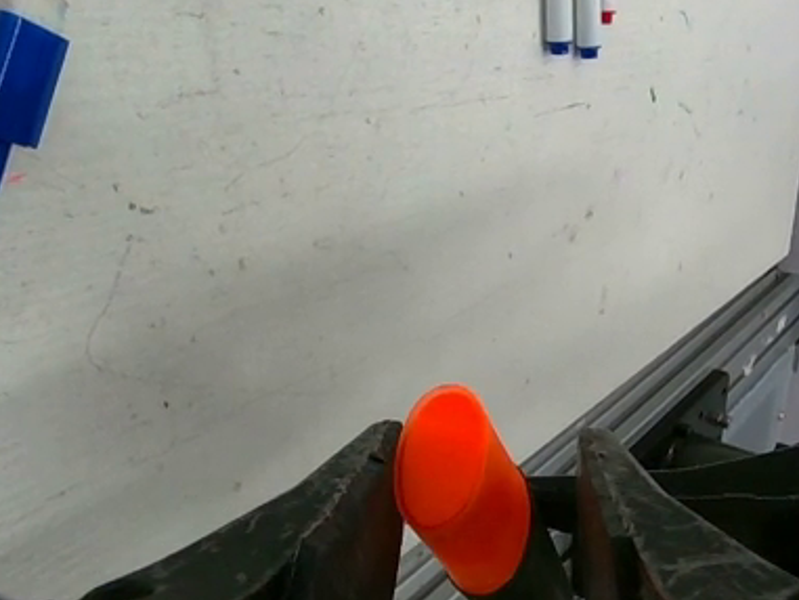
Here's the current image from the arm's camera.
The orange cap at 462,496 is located 0.7 in from the end effector's fingertips.
